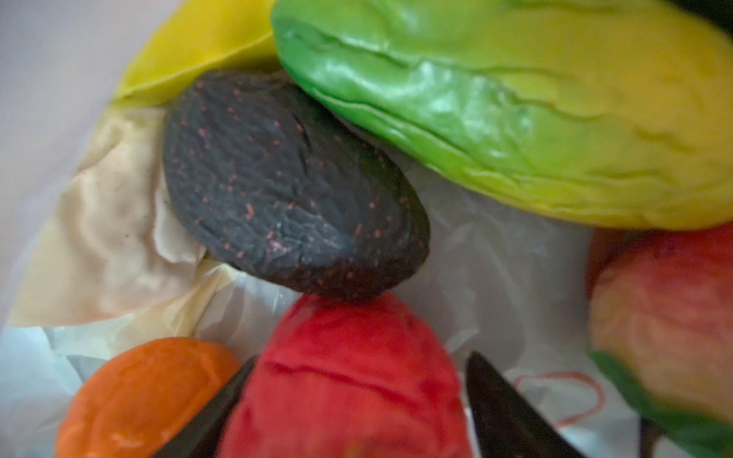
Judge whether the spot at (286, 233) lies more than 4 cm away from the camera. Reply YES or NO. YES.
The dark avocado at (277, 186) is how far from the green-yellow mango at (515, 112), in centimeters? 5.7 cm.
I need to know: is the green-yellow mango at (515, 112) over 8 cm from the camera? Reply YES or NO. NO.
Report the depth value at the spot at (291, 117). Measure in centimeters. 6.8 cm.
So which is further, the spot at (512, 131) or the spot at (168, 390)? The spot at (168, 390).
